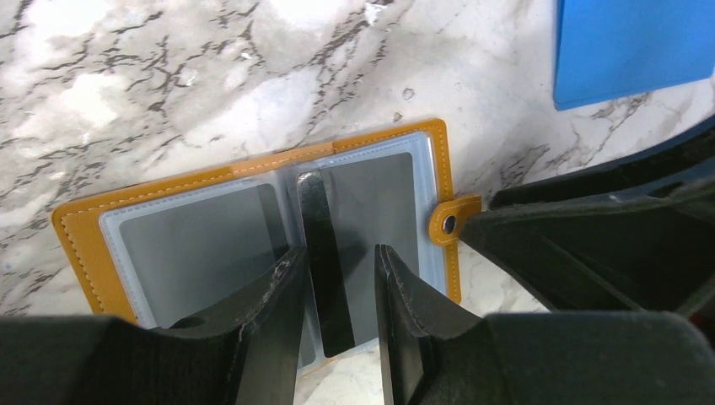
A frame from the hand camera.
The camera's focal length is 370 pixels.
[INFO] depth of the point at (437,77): 17.2 cm.
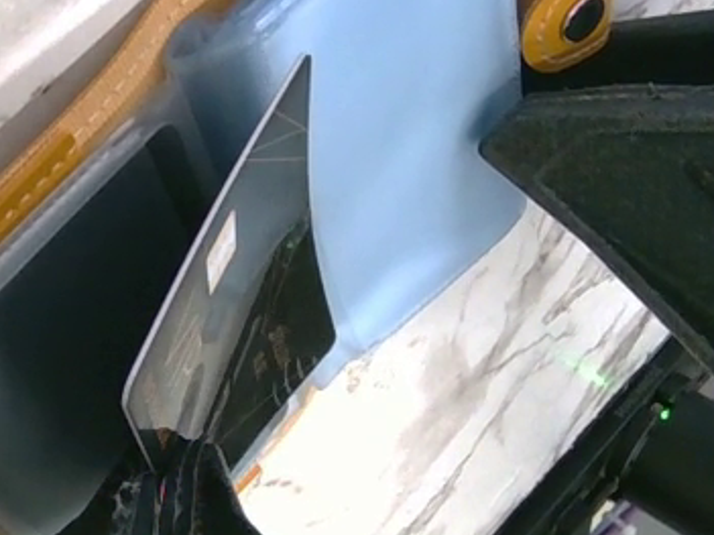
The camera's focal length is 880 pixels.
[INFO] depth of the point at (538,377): 32.3 cm.
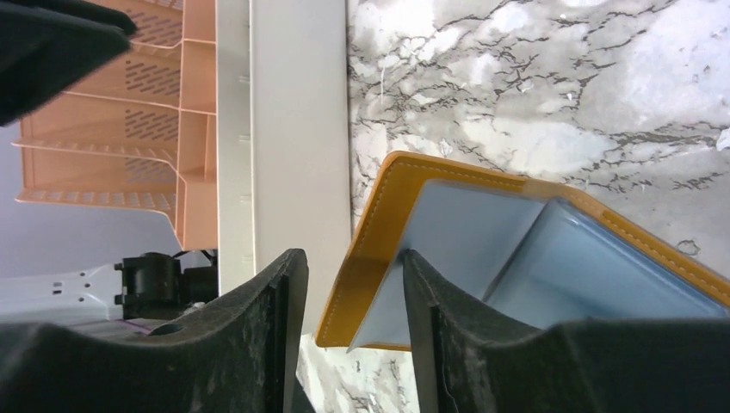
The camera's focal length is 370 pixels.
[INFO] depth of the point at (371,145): 27.5 cm.
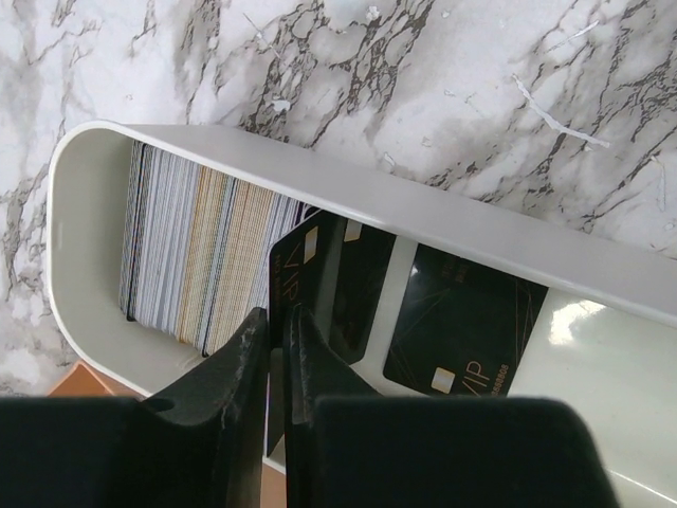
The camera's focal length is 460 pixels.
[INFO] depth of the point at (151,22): 22.6 cm.
